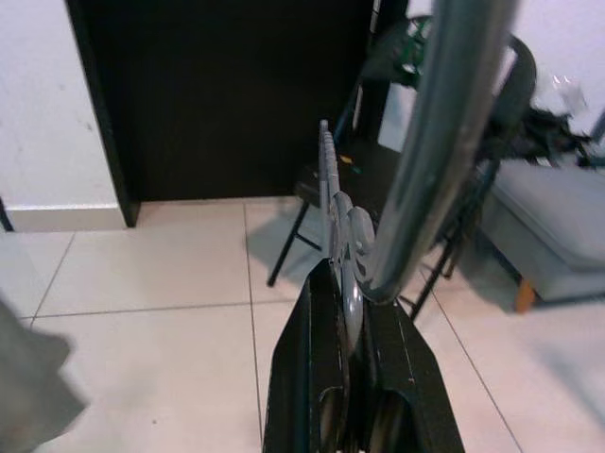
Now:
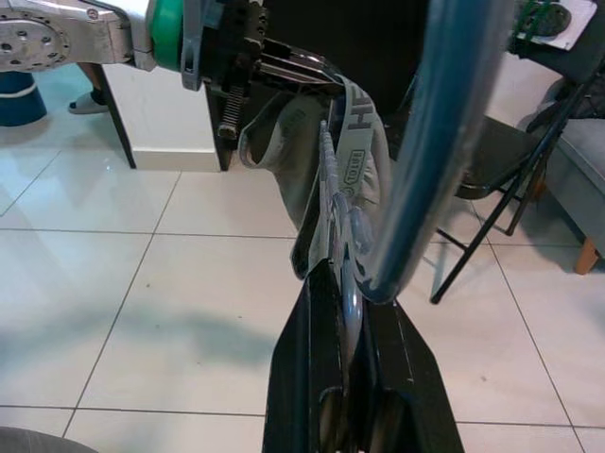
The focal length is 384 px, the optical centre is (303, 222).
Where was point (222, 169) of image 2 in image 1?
[128, 226]
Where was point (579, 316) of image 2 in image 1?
[528, 364]
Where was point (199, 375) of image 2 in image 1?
out of view
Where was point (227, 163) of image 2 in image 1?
[134, 218]
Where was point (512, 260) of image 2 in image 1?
[456, 306]
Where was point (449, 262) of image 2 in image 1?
hidden
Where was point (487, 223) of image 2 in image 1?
[435, 271]
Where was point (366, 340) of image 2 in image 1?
on the gripper
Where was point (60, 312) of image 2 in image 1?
out of view
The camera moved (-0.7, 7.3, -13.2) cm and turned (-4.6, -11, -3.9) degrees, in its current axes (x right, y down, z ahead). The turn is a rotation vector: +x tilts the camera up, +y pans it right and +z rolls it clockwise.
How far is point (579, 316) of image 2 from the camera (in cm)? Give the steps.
Same point in image 1: (528, 364)
Lens distortion: small
With the camera's turn undone = (528, 364) rotated by (4.6, 11, 3.9) degrees = (621, 366)
Disparity in y = 366 - 316 = 50 px
Pixels from centre = 366 - 222 = 144 px
Depth = (focal length * move down - pixels from centre * move ahead) / disparity = (384 * 7.3 - 144 * (-13.2)) / 50 = (2803.2 - (-1900.8)) / 50 = 4704 / 50 = 94.1 cm
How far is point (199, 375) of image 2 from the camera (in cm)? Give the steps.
Same point in image 1: out of view, so can't triangulate
Depth ≈ 86.9 cm
